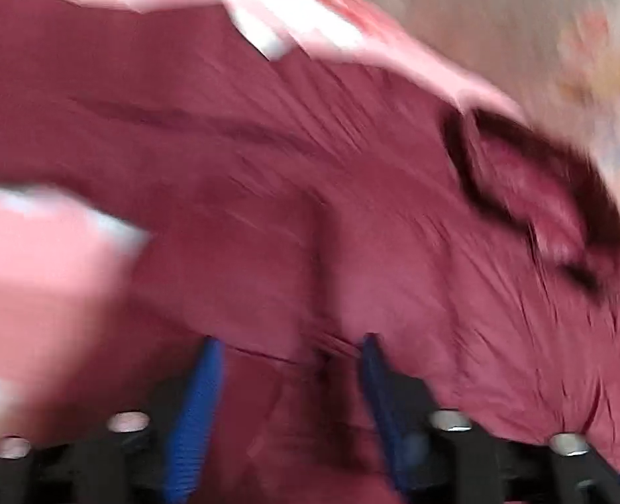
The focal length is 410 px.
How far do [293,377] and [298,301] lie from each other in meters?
0.032

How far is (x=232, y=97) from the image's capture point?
0.663 ft

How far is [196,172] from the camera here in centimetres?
17.5

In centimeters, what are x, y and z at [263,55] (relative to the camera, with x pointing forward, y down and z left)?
(24.3, -12.8, 2.9)

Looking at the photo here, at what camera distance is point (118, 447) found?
6.4cm

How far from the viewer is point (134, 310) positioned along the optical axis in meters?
0.133

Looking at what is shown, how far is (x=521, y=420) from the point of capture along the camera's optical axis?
0.182 metres

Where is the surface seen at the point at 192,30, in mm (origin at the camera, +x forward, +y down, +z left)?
(206, -129, 68)

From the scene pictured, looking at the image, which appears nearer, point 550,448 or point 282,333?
point 550,448

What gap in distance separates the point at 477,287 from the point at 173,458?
0.669 feet

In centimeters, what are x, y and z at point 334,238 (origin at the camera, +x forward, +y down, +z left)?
(19.2, -0.6, -1.2)

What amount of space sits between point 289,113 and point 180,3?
105mm

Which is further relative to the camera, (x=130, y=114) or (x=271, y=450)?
(x=130, y=114)

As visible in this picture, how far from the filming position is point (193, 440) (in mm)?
79

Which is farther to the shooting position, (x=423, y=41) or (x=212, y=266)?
(x=423, y=41)

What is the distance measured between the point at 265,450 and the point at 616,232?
15.63 inches

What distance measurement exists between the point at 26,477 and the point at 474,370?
0.626 feet

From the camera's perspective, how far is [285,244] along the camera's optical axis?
0.586ft

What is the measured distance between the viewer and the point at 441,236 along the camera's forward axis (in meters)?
0.237

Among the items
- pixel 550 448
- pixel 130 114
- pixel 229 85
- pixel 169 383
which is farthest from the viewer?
pixel 229 85

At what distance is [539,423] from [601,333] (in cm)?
15.5

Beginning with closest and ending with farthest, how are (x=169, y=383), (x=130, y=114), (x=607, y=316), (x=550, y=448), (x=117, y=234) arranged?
(x=550, y=448) < (x=169, y=383) < (x=117, y=234) < (x=130, y=114) < (x=607, y=316)

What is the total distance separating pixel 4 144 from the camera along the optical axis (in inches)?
5.17
